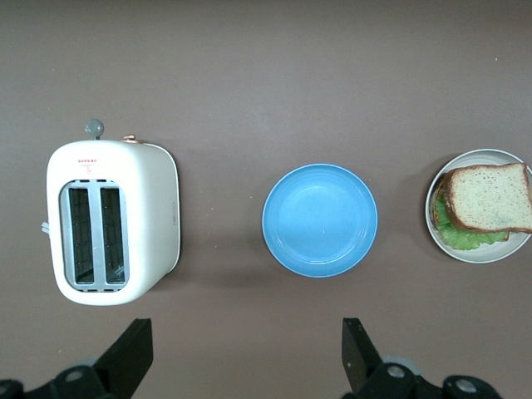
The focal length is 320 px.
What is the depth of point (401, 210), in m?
0.577
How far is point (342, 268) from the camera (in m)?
0.571
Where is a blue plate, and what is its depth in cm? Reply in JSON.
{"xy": [320, 208], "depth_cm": 57.2}
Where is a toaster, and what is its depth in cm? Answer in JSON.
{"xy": [111, 226], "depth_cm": 44.0}
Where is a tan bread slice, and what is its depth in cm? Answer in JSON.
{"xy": [488, 199], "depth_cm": 50.0}
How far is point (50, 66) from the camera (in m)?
0.555
